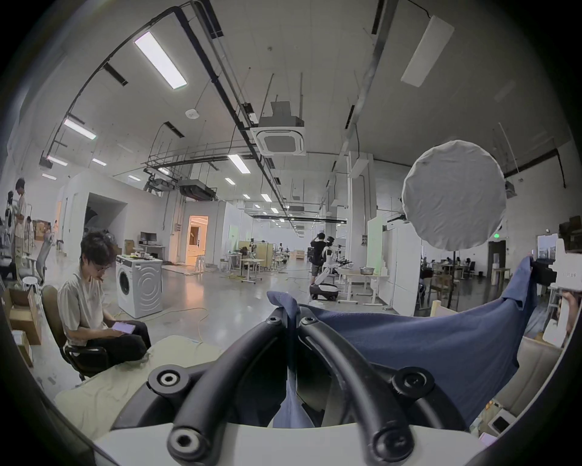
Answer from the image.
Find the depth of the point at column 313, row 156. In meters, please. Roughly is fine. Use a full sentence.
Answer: The point at column 313, row 156 has a depth from the camera of 6.8 meters.
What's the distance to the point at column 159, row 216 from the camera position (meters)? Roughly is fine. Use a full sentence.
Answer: The range from the camera to the point at column 159, row 216 is 6.3 meters.
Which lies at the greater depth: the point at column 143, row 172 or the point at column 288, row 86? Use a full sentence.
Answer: Of the point at column 143, row 172 and the point at column 288, row 86, the more remote from the camera is the point at column 143, row 172.
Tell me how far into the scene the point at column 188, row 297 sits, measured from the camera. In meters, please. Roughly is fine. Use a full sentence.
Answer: From the viewpoint of this photo, the point at column 188, row 297 is 3.2 meters away.
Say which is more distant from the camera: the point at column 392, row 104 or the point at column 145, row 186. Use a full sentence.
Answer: Comparing how far the point at column 392, row 104 and the point at column 145, row 186 are from the camera, the farther is the point at column 145, row 186.
